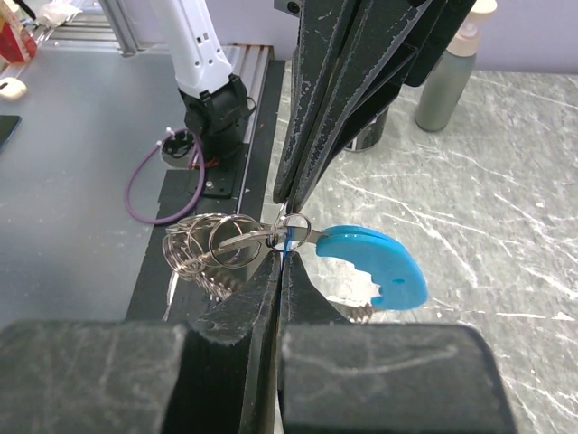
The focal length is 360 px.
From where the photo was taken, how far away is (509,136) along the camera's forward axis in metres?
0.63

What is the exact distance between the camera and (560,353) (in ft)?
1.44

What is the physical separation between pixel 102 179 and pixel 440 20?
58.5cm

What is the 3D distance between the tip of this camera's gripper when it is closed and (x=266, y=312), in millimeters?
64

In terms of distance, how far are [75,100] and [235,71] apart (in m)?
0.32

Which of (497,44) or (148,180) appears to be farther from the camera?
(497,44)

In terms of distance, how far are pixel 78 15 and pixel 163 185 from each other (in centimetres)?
58.4

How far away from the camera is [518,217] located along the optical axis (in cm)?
54.1

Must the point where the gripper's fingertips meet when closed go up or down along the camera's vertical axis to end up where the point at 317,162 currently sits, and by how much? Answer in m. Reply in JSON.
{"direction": "up", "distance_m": 0.037}

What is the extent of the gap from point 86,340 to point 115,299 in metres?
0.51

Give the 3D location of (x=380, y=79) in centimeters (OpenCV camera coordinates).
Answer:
(3.2, -5.1, 13.4)

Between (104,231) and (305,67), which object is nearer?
(305,67)

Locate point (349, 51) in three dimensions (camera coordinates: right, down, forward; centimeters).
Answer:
(1.7, -5.1, 11.1)

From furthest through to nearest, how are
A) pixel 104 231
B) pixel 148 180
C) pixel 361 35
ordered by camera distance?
pixel 148 180 > pixel 104 231 > pixel 361 35

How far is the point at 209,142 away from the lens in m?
0.55

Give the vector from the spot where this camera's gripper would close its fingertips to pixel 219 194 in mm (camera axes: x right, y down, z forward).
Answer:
(-114, -51, 410)

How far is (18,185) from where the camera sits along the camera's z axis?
577mm

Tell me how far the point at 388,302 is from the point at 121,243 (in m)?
0.46

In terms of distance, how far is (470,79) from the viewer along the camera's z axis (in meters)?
0.71

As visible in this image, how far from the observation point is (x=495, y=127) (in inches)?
25.16

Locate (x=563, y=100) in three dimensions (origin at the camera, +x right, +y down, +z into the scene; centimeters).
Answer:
(51.4, -22.0, 67.5)

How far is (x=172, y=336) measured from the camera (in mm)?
33

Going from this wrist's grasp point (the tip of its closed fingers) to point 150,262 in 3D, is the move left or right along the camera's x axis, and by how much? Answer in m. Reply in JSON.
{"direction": "left", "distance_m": 0.201}

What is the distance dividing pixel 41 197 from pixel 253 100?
384mm

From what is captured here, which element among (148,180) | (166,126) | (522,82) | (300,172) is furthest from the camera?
(522,82)

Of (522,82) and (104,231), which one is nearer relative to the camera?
(104,231)

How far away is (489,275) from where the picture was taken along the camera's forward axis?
19.41 inches
